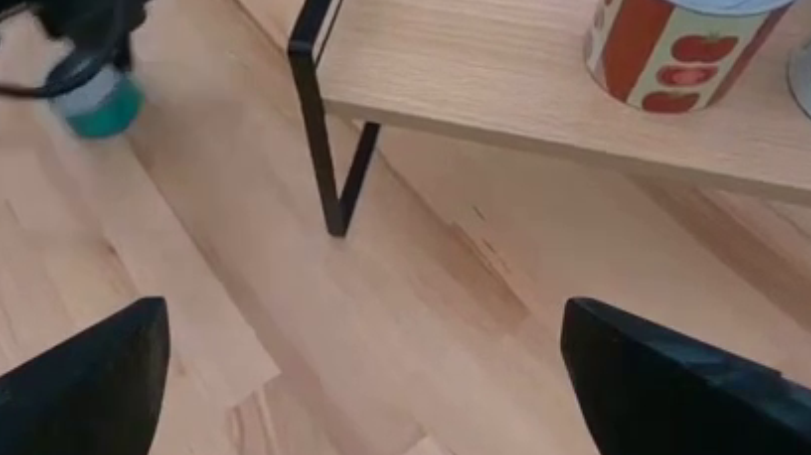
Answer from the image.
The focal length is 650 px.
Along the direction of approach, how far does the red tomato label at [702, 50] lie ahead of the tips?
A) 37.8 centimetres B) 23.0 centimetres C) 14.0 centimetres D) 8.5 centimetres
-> C)
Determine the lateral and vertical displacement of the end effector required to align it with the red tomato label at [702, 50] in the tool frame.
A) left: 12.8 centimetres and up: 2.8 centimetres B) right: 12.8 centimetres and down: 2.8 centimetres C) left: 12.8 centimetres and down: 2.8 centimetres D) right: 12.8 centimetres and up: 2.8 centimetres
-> D)
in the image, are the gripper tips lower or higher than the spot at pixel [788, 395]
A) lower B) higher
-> B)
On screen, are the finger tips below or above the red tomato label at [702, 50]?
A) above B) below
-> B)
